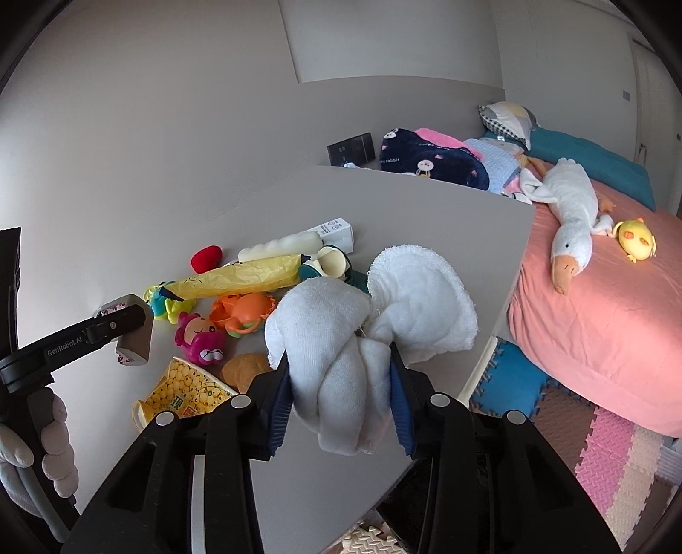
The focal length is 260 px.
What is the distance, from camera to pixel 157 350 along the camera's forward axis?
0.230 meters

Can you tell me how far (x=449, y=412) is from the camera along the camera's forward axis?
6.8 centimetres

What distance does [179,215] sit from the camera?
0.409 m

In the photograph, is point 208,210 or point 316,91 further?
point 316,91

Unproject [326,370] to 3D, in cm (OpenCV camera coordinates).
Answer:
(-0.6, 3.2, 9.6)

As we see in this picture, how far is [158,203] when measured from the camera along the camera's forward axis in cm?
36.9

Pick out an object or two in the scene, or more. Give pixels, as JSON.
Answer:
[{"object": "white plush goose", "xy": [573, 221]}, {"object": "pink bed", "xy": [605, 324]}]

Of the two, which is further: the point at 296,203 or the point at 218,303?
the point at 296,203

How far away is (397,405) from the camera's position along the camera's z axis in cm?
9.1

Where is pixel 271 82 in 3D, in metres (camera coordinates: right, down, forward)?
(-0.147, -0.431, 0.414)

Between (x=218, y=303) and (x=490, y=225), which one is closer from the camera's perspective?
(x=218, y=303)

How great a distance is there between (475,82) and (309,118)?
1431 millimetres

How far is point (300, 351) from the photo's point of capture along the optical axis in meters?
0.096

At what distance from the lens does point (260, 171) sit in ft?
1.638

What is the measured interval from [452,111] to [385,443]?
139.3 centimetres

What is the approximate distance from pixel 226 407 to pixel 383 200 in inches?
14.42

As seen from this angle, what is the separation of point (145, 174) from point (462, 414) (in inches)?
20.21

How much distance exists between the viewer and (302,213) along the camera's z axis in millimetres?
396
